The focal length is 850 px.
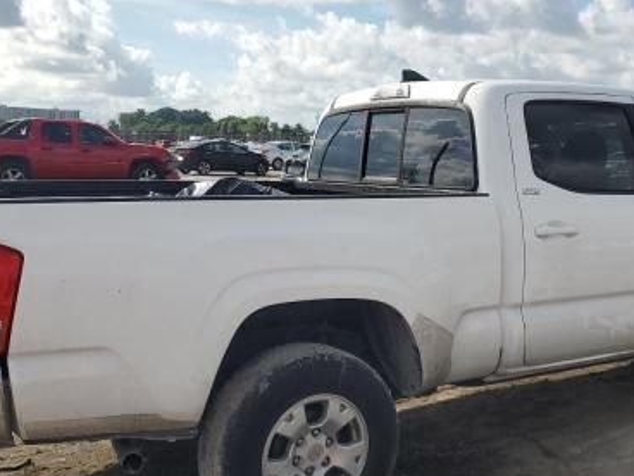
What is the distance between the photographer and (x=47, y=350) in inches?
115

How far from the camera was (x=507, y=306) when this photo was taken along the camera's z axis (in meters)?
3.80

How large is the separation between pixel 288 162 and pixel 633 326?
3232cm

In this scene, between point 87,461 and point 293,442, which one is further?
point 87,461

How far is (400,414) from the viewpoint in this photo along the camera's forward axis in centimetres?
515

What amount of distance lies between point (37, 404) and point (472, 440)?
8.45 ft

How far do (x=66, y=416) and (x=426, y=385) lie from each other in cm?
150

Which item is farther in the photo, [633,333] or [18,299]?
[633,333]

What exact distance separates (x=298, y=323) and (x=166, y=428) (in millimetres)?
763

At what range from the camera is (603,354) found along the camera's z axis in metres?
4.22

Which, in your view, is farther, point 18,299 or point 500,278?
point 500,278

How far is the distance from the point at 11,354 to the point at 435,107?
238 centimetres

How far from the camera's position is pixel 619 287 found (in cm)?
417

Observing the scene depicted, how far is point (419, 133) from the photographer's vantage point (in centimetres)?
442

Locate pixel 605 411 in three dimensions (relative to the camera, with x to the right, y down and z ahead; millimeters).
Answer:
(1811, 1084, 5171)

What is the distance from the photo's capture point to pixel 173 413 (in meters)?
3.12

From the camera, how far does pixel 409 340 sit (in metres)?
3.61

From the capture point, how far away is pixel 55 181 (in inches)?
193

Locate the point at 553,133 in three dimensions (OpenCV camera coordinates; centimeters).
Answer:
(117, -51, 417)

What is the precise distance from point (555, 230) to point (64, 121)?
18.0m

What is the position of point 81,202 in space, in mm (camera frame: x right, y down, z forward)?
(-778, -114, 2949)

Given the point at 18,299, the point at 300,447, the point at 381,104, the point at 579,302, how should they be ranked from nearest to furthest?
the point at 18,299 → the point at 300,447 → the point at 579,302 → the point at 381,104

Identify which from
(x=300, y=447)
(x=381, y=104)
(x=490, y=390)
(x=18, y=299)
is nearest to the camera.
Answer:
(x=18, y=299)
